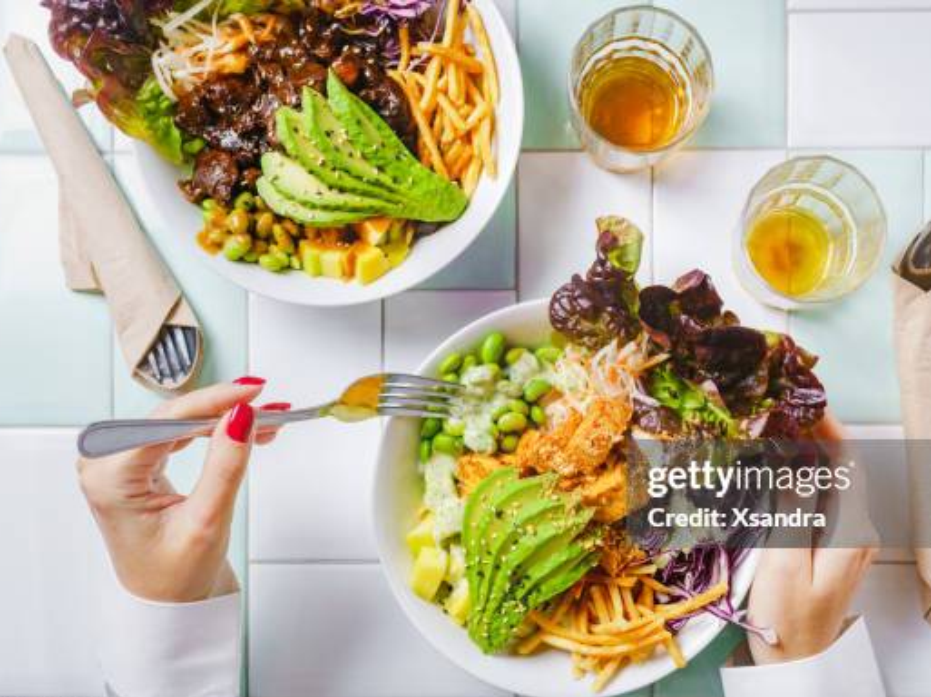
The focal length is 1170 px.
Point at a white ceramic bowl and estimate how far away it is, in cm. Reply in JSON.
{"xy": [431, 616], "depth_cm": 57.4}
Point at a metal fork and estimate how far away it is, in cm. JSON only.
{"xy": [340, 409], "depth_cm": 58.1}
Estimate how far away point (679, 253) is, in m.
0.627
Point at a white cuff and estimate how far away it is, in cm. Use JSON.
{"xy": [171, 650], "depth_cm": 59.3}
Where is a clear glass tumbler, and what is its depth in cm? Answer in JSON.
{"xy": [812, 231], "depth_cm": 61.2}
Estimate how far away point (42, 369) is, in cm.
64.4
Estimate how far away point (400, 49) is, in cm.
58.3
